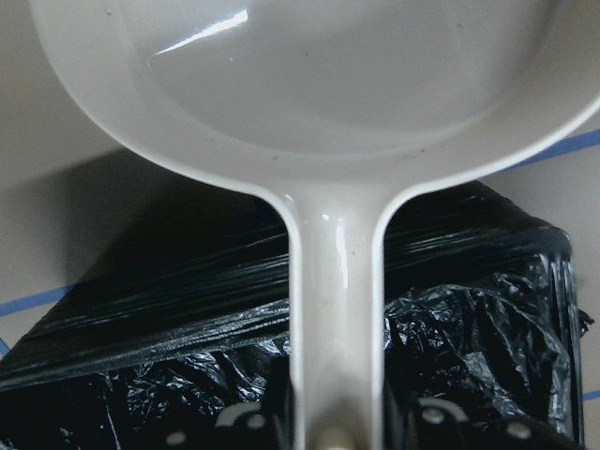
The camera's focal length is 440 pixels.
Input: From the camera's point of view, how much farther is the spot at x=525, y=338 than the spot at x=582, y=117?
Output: 2.8 in, approximately.
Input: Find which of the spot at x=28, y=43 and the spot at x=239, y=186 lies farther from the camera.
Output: The spot at x=28, y=43 is the more distant one.
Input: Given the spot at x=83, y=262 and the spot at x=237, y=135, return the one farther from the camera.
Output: The spot at x=83, y=262 is further away.
